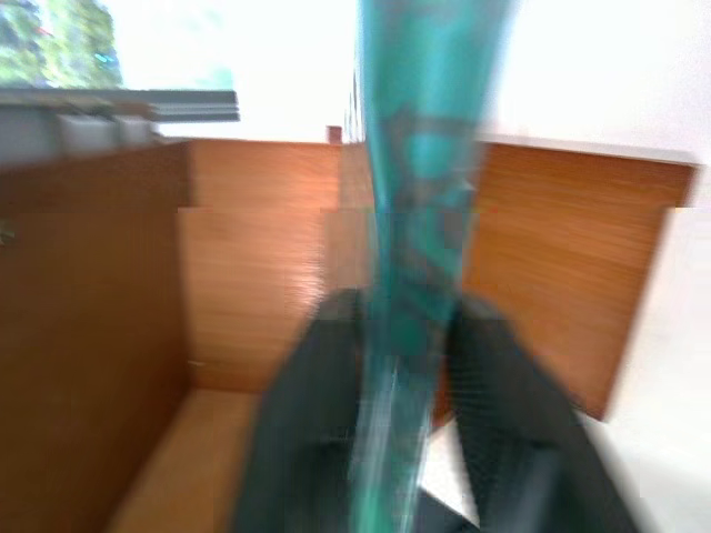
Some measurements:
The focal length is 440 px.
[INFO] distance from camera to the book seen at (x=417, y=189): 75 mm
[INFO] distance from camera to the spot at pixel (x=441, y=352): 88 mm
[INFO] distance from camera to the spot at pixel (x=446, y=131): 72 mm
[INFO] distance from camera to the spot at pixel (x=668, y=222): 209 mm
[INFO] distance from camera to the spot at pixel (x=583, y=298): 251 mm
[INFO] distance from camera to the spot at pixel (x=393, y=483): 107 mm
